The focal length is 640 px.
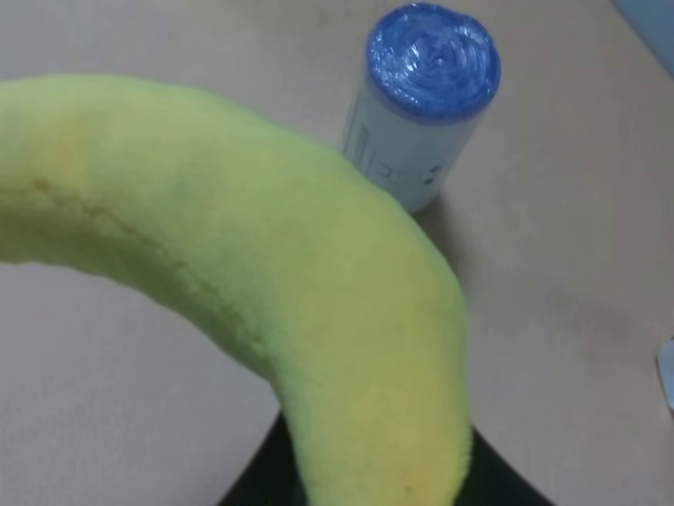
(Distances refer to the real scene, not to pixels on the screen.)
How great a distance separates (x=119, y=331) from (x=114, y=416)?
4.2cm

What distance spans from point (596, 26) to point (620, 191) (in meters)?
0.132

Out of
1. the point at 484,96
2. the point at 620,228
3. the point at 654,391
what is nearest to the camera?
the point at 484,96

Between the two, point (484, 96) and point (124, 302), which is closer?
point (484, 96)

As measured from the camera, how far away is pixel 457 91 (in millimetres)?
280

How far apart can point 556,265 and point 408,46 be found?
172 millimetres

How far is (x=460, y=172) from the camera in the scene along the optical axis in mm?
398

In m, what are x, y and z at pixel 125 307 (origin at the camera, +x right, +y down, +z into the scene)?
(-0.110, 0.028, 0.332)

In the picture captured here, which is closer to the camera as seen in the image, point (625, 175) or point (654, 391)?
point (654, 391)

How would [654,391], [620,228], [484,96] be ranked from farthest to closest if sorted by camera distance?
[620,228] > [654,391] > [484,96]

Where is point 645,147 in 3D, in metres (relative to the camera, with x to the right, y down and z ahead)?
(0.203, -0.071, 0.430)

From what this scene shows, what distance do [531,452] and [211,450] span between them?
165 millimetres

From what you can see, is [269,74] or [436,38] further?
[269,74]

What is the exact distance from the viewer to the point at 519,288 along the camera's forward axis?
37.5cm

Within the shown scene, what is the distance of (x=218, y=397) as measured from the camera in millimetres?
323

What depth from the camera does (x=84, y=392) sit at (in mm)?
314

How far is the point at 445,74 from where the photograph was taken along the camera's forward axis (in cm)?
28.1

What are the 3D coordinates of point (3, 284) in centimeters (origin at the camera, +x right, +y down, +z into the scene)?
(-16.9, 1.5, 32.6)

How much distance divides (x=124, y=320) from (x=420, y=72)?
0.624 feet

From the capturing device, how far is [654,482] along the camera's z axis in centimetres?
34.5

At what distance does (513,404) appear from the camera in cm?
34.8

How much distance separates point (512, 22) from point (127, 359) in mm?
336

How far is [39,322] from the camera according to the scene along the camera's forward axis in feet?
1.057
